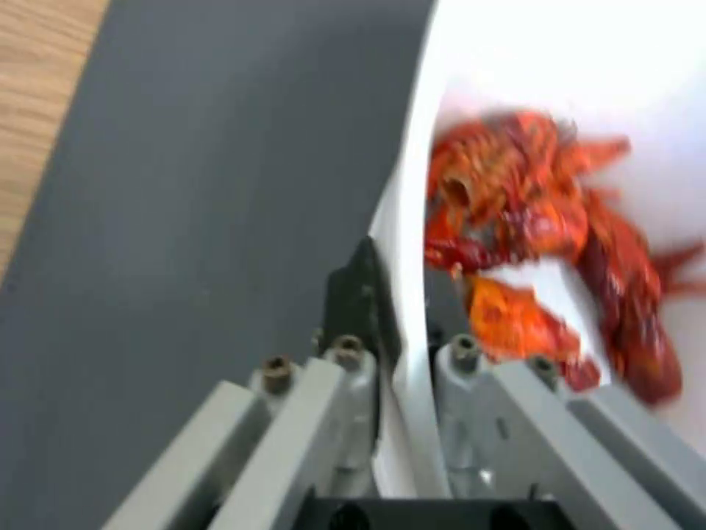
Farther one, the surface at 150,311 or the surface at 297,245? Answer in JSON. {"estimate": "surface at 297,245"}
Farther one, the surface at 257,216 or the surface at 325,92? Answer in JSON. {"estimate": "surface at 325,92"}
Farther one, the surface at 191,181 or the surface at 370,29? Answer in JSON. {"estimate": "surface at 370,29"}
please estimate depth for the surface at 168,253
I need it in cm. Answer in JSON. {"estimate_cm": 14.9}
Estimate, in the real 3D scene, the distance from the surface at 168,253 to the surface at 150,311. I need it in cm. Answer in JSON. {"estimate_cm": 1.9}
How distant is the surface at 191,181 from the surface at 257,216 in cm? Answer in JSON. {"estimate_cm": 3.0}
